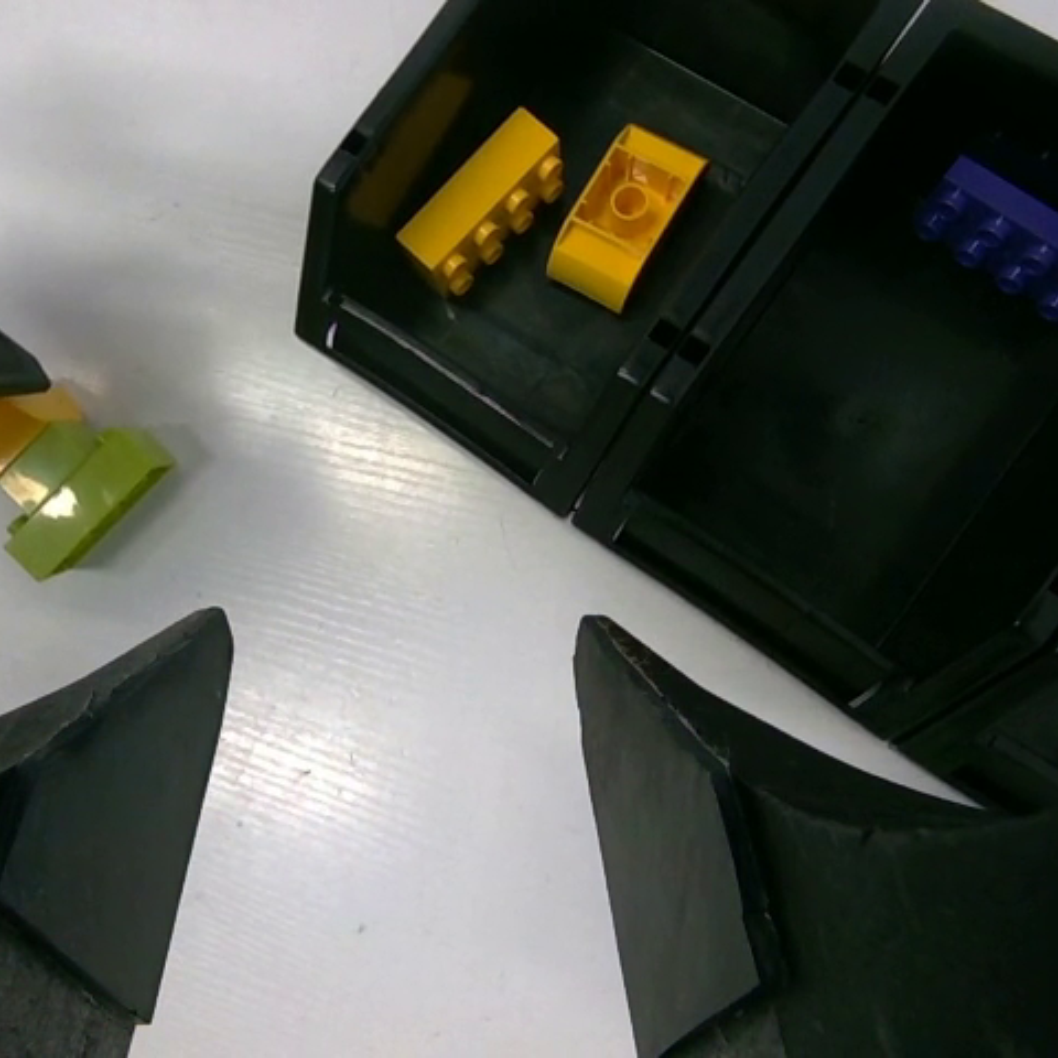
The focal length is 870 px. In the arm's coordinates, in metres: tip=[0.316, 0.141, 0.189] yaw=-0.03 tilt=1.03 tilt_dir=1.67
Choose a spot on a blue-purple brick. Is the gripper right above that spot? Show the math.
Blue-purple brick: at (1045, 258)
Where the gripper would land: (515, 639)
Error right in the image ≈ 0.172 m
Error up in the image ≈ 0.118 m
Image right, in the arm's axes = (cos(yaw), sin(yaw)) = (cos(-0.03), sin(-0.03)) = (1.000, -0.030)
Image up, in the arm's axes = (-sin(yaw), cos(yaw)) = (0.030, 1.000)
Move = error right · image right + error up · image up = 0.172 · (1.000, -0.030) + 0.118 · (0.030, 1.000) = (0.176, 0.113) m
New position = tip + move = (0.316, 0.141) + (0.176, 0.113) = (0.492, 0.254) m
Length of the move = √(0.176² + 0.113²) = 0.209 m
Lined up (within 0.02 m)? 0.209 ≥ 0.02, so no
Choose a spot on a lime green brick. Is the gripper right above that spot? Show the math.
Lime green brick: at (47, 541)
Where the gripper would land: (515, 639)
Error right in the image ≈ -0.168 m
Error up in the image ≈ 0.035 m
Image right, in the arm's axes = (cos(yaw), sin(yaw)) = (cos(-0.03), sin(-0.03)) = (1.000, -0.030)
Image up, in the arm's axes = (-sin(yaw), cos(yaw)) = (0.030, 1.000)
Move = error right · image right + error up · image up = -0.168 · (1.000, -0.030) + 0.035 · (0.030, 1.000) = (-0.167, 0.040) m
New position = tip + move = (0.316, 0.141) + (-0.167, 0.040) = (0.149, 0.181) m
Length of the move = √((-0.167)² + 0.040²) = 0.172 m
Lined up (within 0.02 m)? 0.172 ≥ 0.02, so no
